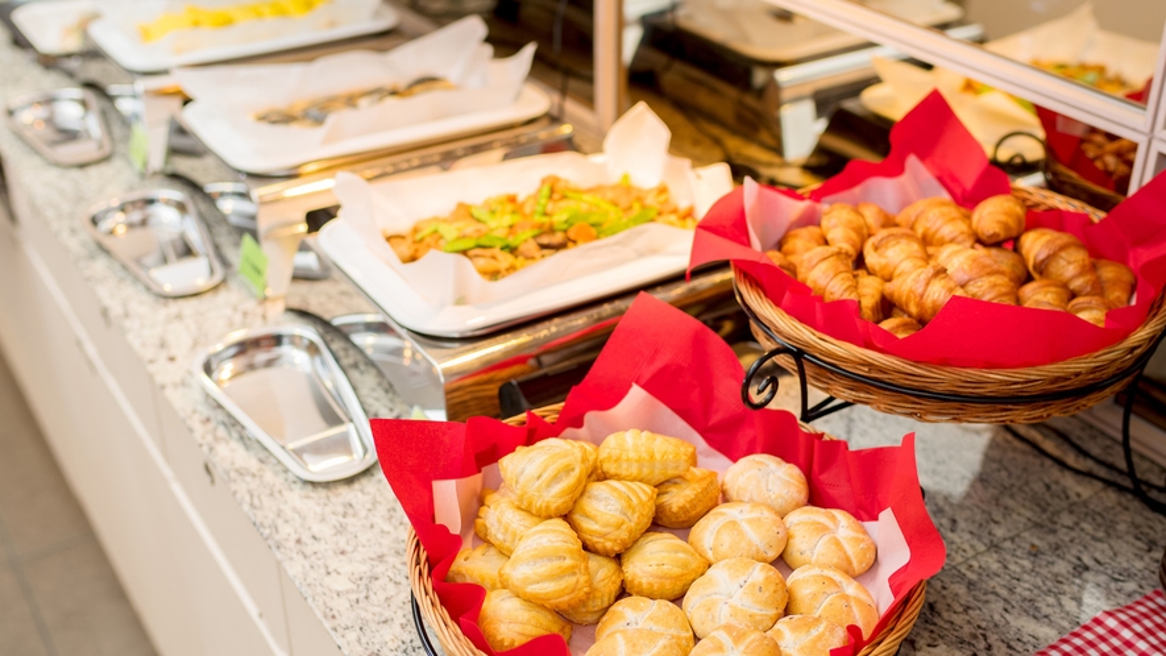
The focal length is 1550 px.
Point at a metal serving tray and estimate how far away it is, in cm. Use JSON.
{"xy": [291, 401], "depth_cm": 157.9}
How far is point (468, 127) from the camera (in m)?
1.89
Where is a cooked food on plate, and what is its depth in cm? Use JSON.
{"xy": [538, 225], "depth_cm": 162.9}
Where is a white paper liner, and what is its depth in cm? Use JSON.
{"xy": [523, 178], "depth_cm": 174.3}
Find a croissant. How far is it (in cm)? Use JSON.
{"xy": [1059, 260], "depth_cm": 132.4}
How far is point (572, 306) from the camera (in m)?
1.51
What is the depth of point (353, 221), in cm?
158.0
